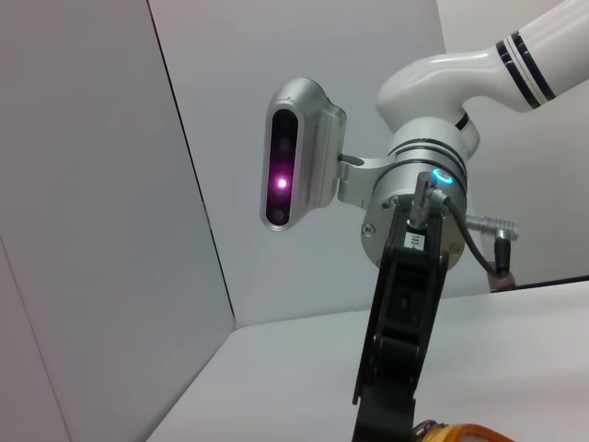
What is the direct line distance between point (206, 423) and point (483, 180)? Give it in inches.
37.8 in
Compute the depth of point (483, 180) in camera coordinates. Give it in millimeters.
1348 mm
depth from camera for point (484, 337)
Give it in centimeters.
67.7 cm
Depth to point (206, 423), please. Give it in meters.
0.642 m
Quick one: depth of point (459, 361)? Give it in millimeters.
634 mm
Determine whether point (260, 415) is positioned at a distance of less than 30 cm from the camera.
no
